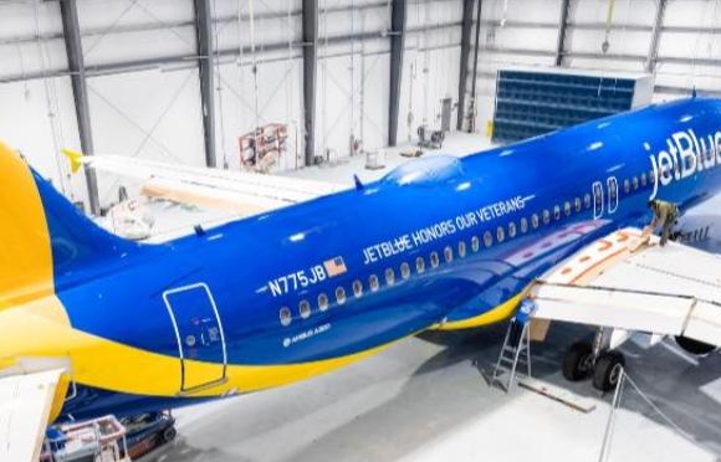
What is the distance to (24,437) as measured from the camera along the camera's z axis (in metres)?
6.30

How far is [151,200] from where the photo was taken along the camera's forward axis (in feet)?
87.6

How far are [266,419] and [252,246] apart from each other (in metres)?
3.91

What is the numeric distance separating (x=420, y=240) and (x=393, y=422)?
329cm

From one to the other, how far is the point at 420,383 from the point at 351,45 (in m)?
22.9

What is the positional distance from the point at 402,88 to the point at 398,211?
25920 mm

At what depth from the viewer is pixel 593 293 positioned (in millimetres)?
13601

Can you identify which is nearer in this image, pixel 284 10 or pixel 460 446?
pixel 460 446

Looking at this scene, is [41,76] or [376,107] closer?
[41,76]

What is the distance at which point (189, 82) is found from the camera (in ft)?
93.9

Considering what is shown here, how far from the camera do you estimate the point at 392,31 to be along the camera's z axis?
3542 centimetres

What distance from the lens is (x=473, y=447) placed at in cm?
1209

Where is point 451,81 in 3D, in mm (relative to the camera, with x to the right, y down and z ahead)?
(4515, -7635, 39826)

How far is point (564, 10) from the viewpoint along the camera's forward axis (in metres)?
35.4

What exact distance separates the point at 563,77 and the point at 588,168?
678 inches

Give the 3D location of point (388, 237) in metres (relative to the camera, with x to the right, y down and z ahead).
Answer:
(0.40, 0.14, 11.95)

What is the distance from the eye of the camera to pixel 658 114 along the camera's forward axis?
61.4ft

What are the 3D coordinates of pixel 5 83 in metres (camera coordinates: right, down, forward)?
(-11.91, -4.93, 23.63)

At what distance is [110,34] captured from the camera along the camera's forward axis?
1025 inches

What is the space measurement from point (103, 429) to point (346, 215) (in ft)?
16.5

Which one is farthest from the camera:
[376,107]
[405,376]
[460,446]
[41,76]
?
[376,107]

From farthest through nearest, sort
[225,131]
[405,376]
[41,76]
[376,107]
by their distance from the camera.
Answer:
[376,107] > [225,131] > [41,76] > [405,376]

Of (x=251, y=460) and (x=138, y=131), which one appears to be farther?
(x=138, y=131)
